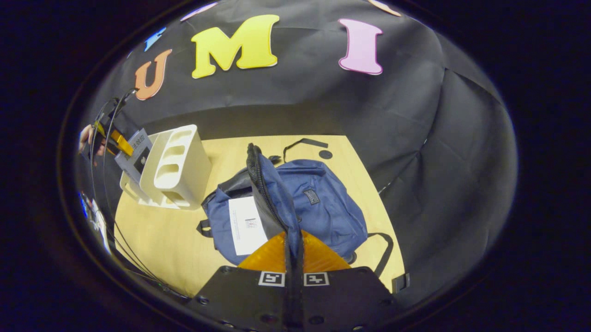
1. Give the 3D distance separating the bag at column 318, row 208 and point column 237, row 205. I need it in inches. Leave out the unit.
8.6
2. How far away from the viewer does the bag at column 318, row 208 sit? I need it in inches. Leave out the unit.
14.9
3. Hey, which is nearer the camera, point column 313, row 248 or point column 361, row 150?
point column 313, row 248
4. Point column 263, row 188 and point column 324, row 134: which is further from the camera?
point column 324, row 134
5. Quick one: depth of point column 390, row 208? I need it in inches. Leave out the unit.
31.4
